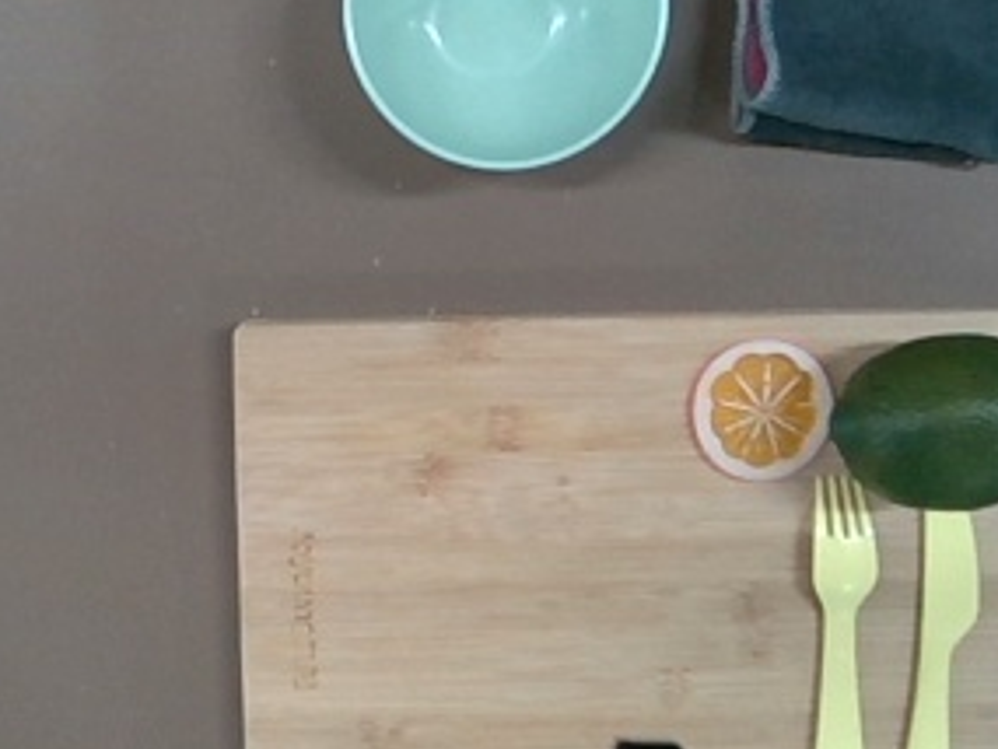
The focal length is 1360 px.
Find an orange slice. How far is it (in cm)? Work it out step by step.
Location: (761, 397)
Edge pixels: (761, 341), (761, 477)
Apparent span = 477 - 341 = 136 px
True span ≈ 5.6 cm
Distance from the camera = focal length * true span / apparent span = 1360 * 5.6 / 136 = 56.0 cm
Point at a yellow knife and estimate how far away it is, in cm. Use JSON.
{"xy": [947, 537], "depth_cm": 54.9}
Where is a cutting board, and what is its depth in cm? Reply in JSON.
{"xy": [502, 568], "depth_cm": 56.1}
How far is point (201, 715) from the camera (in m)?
0.588
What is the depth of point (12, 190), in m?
0.569
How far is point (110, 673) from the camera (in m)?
0.588
